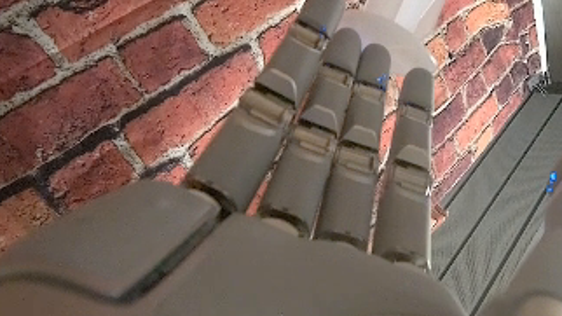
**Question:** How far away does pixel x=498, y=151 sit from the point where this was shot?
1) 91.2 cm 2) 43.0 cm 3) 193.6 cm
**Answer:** 3) 193.6 cm

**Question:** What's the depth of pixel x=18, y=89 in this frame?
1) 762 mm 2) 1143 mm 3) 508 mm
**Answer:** 3) 508 mm

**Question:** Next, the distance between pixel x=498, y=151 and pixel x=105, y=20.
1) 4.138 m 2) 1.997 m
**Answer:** 2) 1.997 m

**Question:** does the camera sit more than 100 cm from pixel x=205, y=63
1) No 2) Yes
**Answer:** 1) No

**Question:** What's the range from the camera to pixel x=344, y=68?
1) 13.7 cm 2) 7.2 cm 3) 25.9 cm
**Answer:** 1) 13.7 cm

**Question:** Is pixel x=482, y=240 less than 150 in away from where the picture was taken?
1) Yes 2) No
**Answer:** 1) Yes

